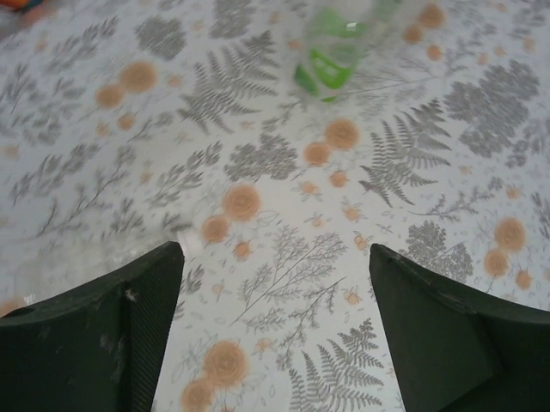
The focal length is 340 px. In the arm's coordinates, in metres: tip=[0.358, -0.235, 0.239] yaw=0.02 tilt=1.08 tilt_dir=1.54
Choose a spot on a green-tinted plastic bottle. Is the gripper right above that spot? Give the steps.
Green-tinted plastic bottle: pixel (345, 27)
Spot straight below the gripper: (257, 266)
Gap right in the image ≈ 0.070 m
Gap up in the image ≈ 0.203 m
Image right, in the arm's axes = (cos(yaw), sin(yaw)) = (cos(0.02), sin(0.02)) = (1.000, 0.020)
Image up, in the arm's axes = (-sin(yaw), cos(yaw)) = (-0.020, 1.000)
Move = gap right × image right + gap up × image up = 0.070 × (1.000, 0.020) + 0.203 × (-0.020, 1.000) = (0.066, 0.204) m
Target = tip + move = (0.358, -0.235) + (0.066, 0.204) = (0.424, -0.031) m
Length of the move = √(0.066² + 0.204²) = 0.214 m
Lined up (within 0.02 m)? 0.214 ≥ 0.02, so no
